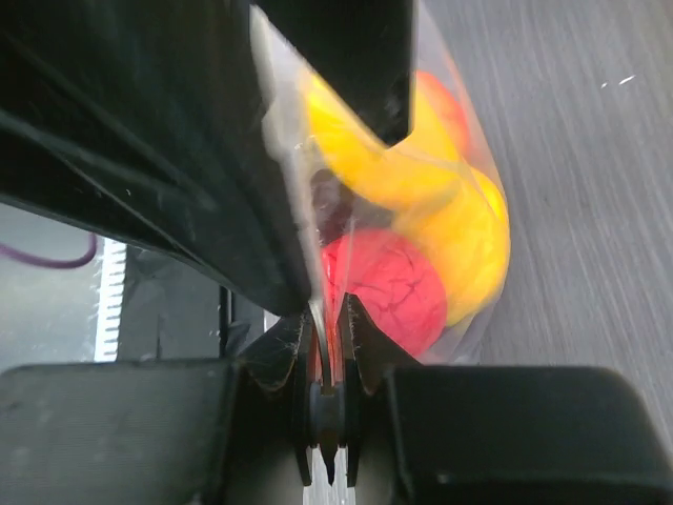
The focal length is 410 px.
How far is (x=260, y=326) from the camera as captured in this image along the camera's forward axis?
367 millimetres

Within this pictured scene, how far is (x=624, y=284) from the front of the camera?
0.303 meters

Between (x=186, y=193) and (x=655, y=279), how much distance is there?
0.348 meters

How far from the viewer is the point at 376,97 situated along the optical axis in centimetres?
12.7

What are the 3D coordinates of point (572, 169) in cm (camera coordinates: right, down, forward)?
(19.2, -6.7, 33.4)

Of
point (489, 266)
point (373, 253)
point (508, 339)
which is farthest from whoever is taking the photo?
point (508, 339)

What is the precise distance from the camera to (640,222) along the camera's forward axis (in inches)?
12.28

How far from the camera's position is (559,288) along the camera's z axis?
0.312 metres

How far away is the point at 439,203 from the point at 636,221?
0.216 m

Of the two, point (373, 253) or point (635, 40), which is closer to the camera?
point (373, 253)

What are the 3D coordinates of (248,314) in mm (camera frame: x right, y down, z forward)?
(-81, 56, 375)

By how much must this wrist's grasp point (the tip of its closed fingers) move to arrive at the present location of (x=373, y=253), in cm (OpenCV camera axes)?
(1.8, -1.8, 2.8)

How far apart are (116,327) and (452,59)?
1.339 feet

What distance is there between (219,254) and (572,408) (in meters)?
0.067

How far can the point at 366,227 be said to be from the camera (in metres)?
0.184

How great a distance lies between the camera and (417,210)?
0.193 m

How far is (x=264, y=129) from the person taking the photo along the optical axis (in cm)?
6.2

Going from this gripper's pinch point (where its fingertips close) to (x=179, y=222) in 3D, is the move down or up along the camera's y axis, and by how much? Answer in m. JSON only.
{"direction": "up", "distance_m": 0.023}

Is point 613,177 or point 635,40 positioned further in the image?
point 635,40

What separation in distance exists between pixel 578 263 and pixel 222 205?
1.051 feet

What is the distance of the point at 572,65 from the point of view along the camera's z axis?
0.359m

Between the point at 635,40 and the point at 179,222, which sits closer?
the point at 179,222

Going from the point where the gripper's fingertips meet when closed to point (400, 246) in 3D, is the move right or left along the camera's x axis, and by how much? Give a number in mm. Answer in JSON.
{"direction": "right", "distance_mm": 30}

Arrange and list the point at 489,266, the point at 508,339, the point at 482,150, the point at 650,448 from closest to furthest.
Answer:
the point at 650,448
the point at 489,266
the point at 508,339
the point at 482,150

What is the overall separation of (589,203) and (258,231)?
13.11 inches

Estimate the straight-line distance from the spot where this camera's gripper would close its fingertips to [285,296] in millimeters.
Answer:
59

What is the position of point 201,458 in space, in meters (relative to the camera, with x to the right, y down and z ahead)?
(-0.011, 0.017, 0.034)
